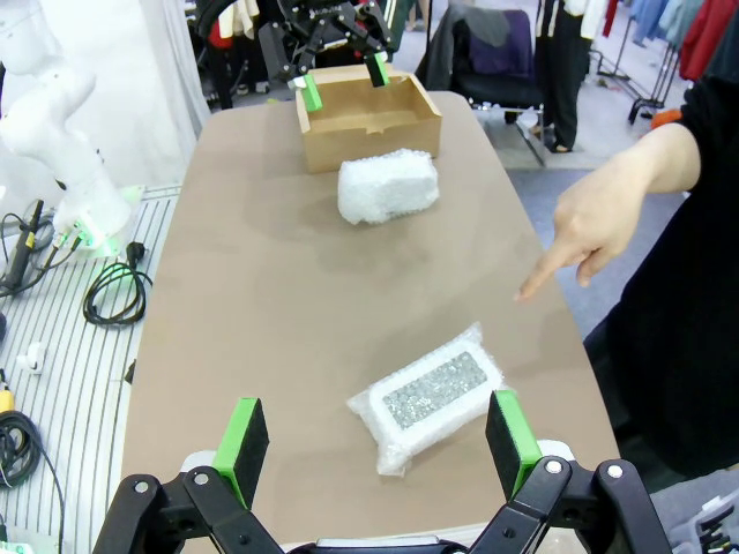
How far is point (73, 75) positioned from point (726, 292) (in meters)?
1.09

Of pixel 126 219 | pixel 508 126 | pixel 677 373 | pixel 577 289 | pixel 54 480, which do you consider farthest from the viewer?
pixel 508 126

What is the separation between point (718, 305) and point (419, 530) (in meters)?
0.43

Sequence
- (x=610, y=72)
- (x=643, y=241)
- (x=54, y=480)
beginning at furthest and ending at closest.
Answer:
(x=610, y=72)
(x=643, y=241)
(x=54, y=480)

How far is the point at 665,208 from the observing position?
203.2 centimetres

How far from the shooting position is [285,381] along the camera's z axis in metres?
0.49

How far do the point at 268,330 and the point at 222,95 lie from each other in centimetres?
197.1

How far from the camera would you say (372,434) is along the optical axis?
439mm

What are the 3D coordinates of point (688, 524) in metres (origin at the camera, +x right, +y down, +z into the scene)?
(0.999, 0.750, 0.882)

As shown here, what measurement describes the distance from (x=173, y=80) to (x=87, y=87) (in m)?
1.22

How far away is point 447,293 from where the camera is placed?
56.1cm

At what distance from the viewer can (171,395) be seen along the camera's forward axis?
0.47 m

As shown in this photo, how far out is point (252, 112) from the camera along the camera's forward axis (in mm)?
876

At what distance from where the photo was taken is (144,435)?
1.444 ft

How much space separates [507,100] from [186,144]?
1.63m

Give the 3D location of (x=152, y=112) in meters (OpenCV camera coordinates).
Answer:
(-0.986, -0.787, 1.625)

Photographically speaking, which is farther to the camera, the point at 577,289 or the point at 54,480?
the point at 577,289

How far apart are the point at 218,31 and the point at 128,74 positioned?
0.44 m

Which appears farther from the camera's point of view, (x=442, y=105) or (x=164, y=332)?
(x=442, y=105)

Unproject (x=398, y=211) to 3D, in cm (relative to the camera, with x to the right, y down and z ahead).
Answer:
(4.4, -11.3, 63.7)

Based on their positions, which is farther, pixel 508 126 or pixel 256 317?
pixel 508 126

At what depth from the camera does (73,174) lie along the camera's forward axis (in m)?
0.68

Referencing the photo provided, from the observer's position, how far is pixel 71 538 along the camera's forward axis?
1.469 feet
